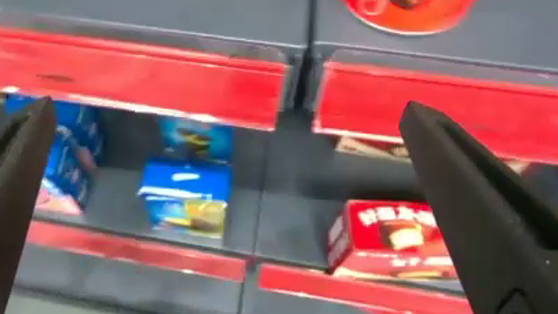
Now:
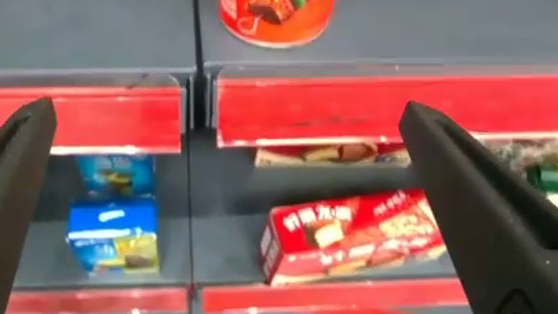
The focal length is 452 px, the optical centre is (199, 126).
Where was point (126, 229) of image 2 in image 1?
[197, 193]
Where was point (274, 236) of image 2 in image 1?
[347, 227]
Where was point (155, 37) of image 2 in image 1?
[265, 6]
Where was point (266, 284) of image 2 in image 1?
[328, 273]
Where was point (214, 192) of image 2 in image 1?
[290, 170]
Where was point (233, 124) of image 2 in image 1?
[334, 111]
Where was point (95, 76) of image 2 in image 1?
[198, 39]
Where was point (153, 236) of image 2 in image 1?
[222, 204]
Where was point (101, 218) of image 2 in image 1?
[174, 177]
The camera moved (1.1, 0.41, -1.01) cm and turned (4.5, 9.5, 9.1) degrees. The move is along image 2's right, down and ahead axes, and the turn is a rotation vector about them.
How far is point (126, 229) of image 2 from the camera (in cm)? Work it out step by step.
In image 1: (197, 193)
Lens distortion: small
Corrected for the turn = (197, 193) rotated by (-4.5, -9.5, -9.1) degrees = (135, 236)
Parallax in x = 135 - 126 = 9 px, too small to triangulate
Depth: about 46.0 cm
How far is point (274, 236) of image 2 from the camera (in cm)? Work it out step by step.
In image 1: (347, 227)
Lens distortion: small
Corrected for the turn = (347, 227) rotated by (-4.5, -9.5, -9.1) degrees = (286, 241)
Parallax in x = 286 - 274 = 12 px
Pixels from centre = 286 - 199 = 87 px
Depth = (focal length * move right - pixels from centre * move ahead) / parallax = (452 * 1.1 - 87 * (-1.01)) / 12 = (497.2 - (-87.87)) / 12 = 585.07 / 12 = 48.8 cm
